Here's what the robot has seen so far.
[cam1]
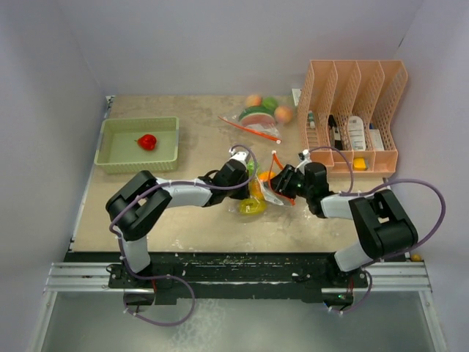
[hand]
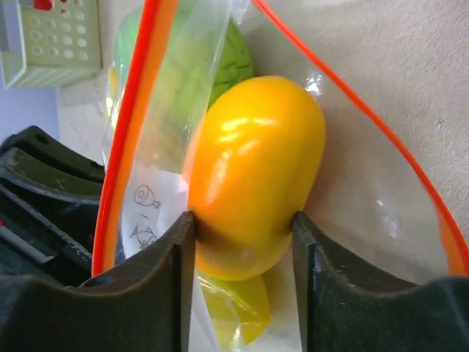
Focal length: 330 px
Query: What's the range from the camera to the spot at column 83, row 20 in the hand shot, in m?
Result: 0.389
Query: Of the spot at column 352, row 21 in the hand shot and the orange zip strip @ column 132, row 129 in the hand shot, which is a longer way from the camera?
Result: spot at column 352, row 21 in the hand shot
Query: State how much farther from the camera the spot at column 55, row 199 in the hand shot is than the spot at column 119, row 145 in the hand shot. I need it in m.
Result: 0.069
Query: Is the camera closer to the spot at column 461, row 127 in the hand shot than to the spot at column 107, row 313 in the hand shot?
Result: no
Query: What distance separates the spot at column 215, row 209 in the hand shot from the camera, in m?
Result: 0.133
